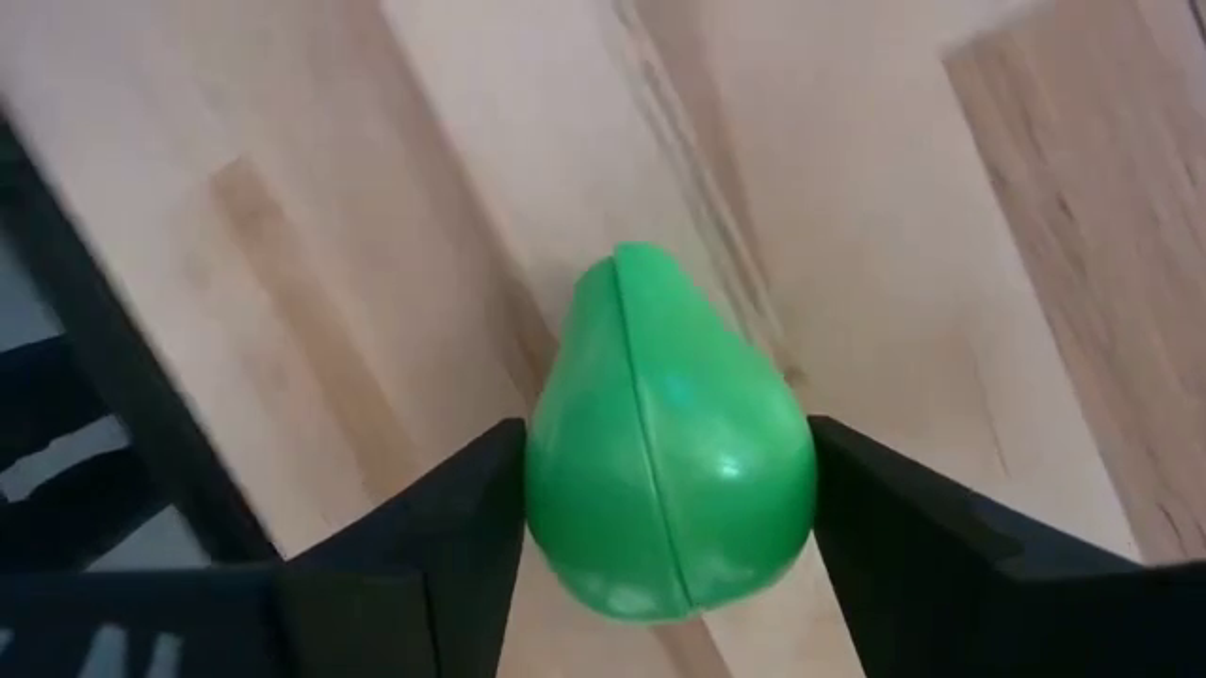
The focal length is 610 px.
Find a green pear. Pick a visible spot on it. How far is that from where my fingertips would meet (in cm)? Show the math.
Where the fingertips would meet: at (671, 446), depth ≈ 10.9 cm
Green pear: at (664, 462), depth ≈ 8.3 cm
Forward = object depth - fingertip depth = 8.3 - 10.9 = -2.6 cm
Right of the fingertips ≈ -0.4 cm
Down from the fingertips ≈ -0.2 cm
Distance = √(forward² + right² + down²) = √((-2.6)² + (-0.4)² + (-0.2)²) = 2.6 cm
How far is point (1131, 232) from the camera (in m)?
0.110
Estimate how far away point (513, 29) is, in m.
0.118
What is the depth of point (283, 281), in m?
0.140
